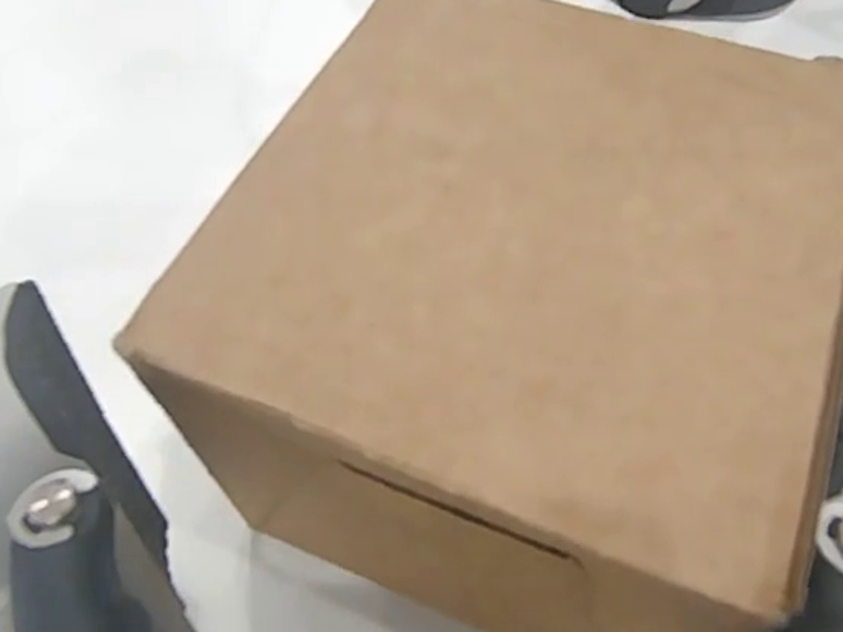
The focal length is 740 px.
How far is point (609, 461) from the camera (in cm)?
8.0
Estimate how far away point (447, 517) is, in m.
0.09
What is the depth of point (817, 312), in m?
0.09
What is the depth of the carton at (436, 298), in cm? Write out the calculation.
True size: about 8.5 cm
Endpoints: (192, 236), (839, 402)
Size in the image = sqrt((839 - 192)^2 + (402 - 236)^2) = 668 px
Distance = focal length * true size / size in the image = 740 * 8.5 / 668 = 9.4 cm
